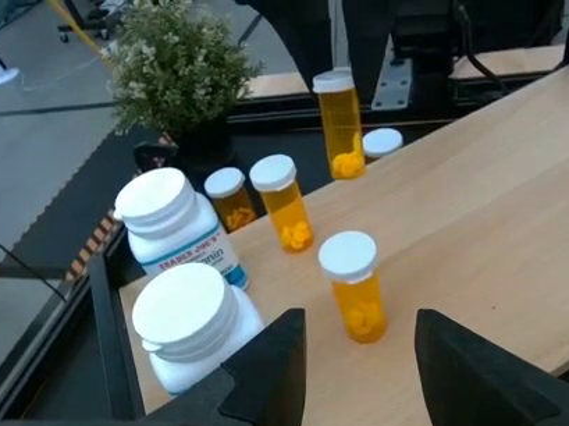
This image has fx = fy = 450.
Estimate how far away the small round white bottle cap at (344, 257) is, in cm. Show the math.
Real size ≈ 2.6 cm
Endpoints: (319, 257), (376, 257)
Size in pixels = 376 − 319 = 57 px
Depth = focal length × real size ÷ size in pixels = 450 × 2.6 ÷ 57 = 20.5 cm
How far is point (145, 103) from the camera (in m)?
0.523
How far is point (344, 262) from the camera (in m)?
0.200
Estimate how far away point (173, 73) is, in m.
0.509
